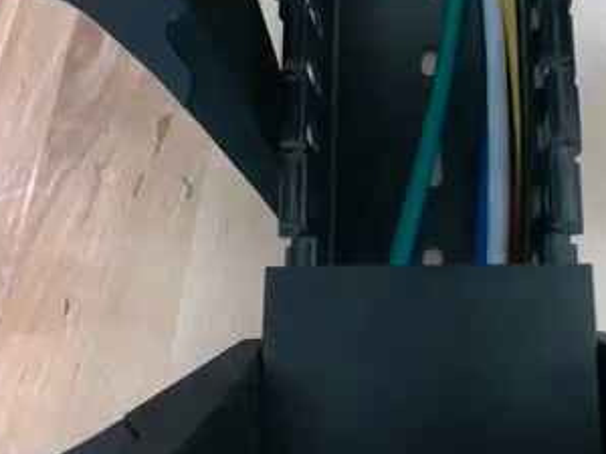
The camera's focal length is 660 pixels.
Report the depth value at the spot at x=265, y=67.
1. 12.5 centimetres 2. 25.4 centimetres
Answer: 1.
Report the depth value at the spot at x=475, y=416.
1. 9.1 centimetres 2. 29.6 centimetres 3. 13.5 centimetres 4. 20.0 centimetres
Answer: 1.
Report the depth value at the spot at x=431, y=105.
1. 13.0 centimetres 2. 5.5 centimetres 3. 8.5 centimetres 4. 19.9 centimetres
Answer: 1.
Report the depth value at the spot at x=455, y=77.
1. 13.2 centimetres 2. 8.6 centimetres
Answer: 1.
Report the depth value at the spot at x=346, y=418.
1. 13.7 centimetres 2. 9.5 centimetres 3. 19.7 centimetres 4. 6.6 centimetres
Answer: 2.
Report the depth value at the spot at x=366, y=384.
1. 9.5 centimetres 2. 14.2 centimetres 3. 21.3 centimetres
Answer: 1.
